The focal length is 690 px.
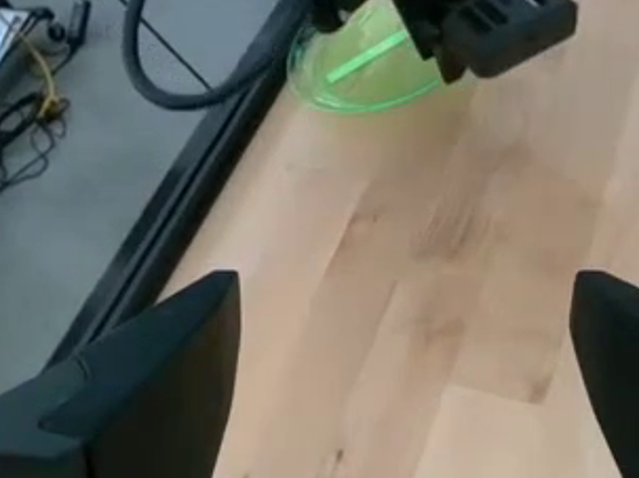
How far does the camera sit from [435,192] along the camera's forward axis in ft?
1.286

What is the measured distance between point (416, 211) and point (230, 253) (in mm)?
125

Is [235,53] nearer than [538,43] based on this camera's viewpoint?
No

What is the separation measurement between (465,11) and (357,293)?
0.522 ft

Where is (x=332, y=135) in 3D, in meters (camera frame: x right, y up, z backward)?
(0.009, 0.070, -0.459)

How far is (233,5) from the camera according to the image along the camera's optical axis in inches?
98.45

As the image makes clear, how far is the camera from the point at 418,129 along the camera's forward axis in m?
0.426

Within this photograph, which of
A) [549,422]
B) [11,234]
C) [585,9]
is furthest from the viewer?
[11,234]

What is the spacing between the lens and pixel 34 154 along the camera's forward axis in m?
2.545

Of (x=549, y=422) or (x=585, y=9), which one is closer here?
(x=549, y=422)

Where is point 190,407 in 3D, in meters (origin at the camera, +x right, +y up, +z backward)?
(-0.015, -0.020, -0.083)

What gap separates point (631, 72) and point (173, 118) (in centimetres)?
202.0

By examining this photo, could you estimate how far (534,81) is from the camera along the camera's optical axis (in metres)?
0.404

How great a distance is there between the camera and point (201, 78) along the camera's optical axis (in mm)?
2315

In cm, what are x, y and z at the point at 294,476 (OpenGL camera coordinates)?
(-1.2, -11.4, -33.7)

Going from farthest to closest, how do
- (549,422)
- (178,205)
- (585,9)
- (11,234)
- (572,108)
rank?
(11,234)
(178,205)
(585,9)
(572,108)
(549,422)

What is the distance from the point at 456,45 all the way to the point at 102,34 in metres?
2.828

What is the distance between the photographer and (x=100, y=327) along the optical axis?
0.440 metres

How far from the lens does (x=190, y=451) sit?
8.4cm

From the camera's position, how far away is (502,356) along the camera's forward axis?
1.050 ft

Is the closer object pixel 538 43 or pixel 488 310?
pixel 538 43

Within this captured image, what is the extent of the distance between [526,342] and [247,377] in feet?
0.499

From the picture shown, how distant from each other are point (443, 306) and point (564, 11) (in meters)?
0.154
